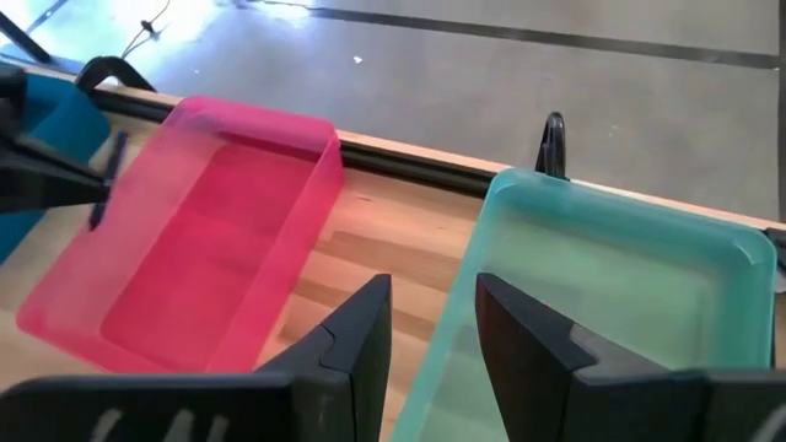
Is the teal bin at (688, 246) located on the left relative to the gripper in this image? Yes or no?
no
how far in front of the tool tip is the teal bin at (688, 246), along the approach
Still 19.6 cm.
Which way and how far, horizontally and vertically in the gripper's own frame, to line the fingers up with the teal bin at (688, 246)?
Go 22.1 cm to the right and 7.4 cm down.
